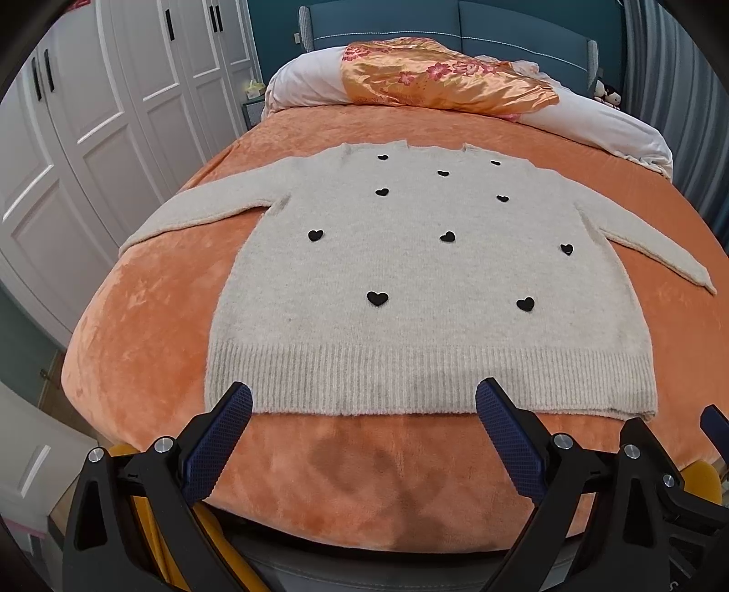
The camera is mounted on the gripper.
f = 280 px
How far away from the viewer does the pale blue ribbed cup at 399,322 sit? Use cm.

I can't spot any pale blue ribbed cup.

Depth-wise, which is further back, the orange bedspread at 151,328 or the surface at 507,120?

That's the surface at 507,120.

